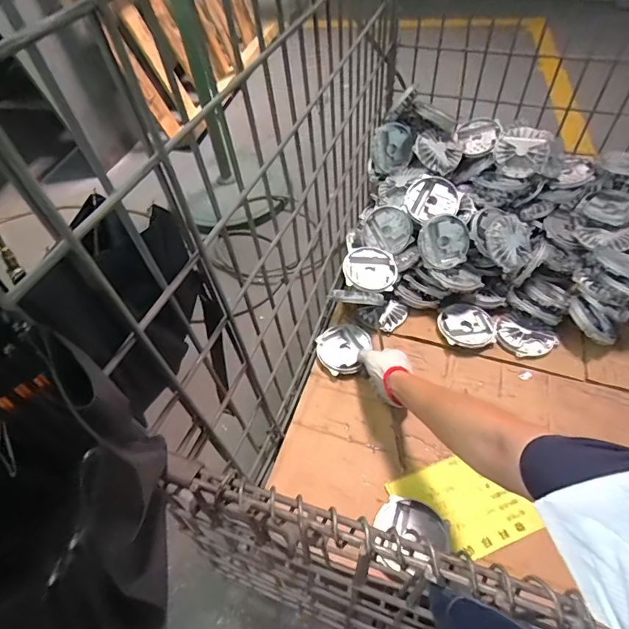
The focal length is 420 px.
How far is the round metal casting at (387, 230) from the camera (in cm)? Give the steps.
Edges: (362, 231), (413, 231)
Actual size ≈ 11.2 cm
Size in pixels = 413 - 362 = 51 px
Distance = focal length * actual size / size in pixels = 420 * 11.2 / 51 = 92.2 cm
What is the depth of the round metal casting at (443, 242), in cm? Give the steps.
Edges: (443, 215), (443, 270)
Actual size ≈ 11.3 cm
Size in pixels = 270 - 215 = 55 px
Distance = focal length * actual size / size in pixels = 420 * 11.3 / 55 = 86.3 cm
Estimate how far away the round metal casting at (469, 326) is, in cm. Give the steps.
Edges: (437, 326), (494, 326)
Actual size ≈ 11.5 cm
Size in pixels = 494 - 437 = 57 px
Distance = focal length * actual size / size in pixels = 420 * 11.5 / 57 = 84.7 cm
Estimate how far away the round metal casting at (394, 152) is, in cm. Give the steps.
Edges: (390, 121), (390, 174)
Actual size ≈ 12.3 cm
Size in pixels = 174 - 121 = 53 px
Distance = focal length * actual size / size in pixels = 420 * 12.3 / 53 = 97.5 cm
